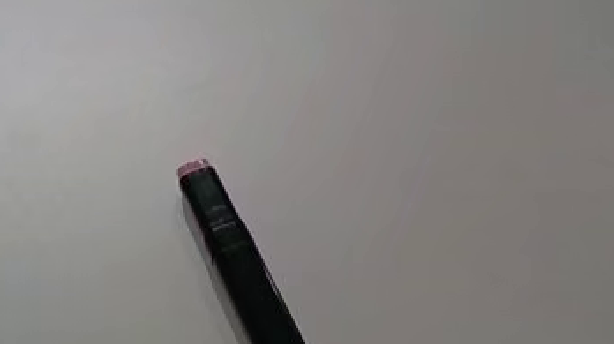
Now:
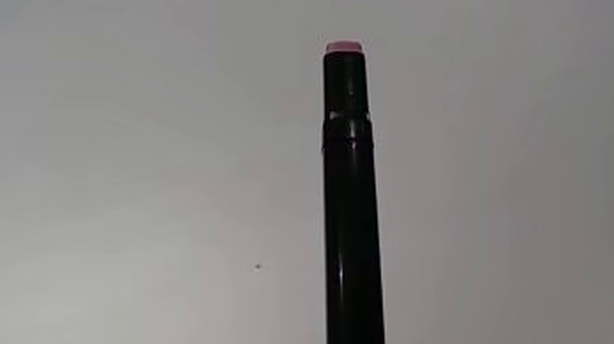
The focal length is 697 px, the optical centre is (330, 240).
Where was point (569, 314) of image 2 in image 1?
[552, 87]
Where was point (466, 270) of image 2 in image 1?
[426, 10]
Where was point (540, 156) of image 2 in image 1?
out of view
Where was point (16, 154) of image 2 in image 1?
out of view
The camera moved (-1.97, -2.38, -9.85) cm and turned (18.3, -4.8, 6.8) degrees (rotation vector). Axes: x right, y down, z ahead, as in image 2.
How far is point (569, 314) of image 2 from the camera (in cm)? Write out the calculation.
Match in image 1: (552, 87)
Lens distortion: small
Without the rotation = (552, 87) rotated by (-18.3, 4.8, -6.8) degrees = (605, 282)
Disparity in x = 605 - 569 = 36 px
Pixels from centre = 605 - 330 = 275 px
Depth = (focal length * move right - pixels from centre * move ahead) / disparity = (697 * (-1.97) - 275 * (-9.85)) / 36 = (-1373.09 - (-2708.75)) / 36 = 1335.66 / 36 = 37.1 cm
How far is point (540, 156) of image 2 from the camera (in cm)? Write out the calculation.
Match in image 1: out of view, so can't triangulate
Depth by eye ≈ 46.4 cm
